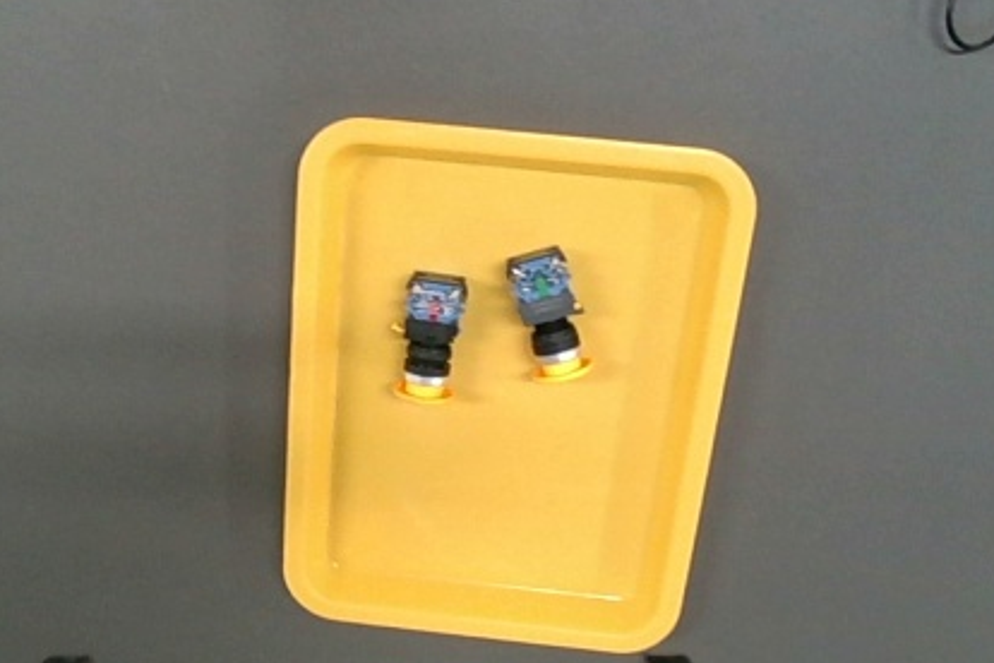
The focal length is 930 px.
(1) What does the yellow tray measure across, in inches? Tell me briefly.
Solution: Approximately 10.4 inches.
(2) For this image, determine the depth of the yellow tray. In inches, please. Answer in a sentence.
Solution: The depth is 24.7 inches.
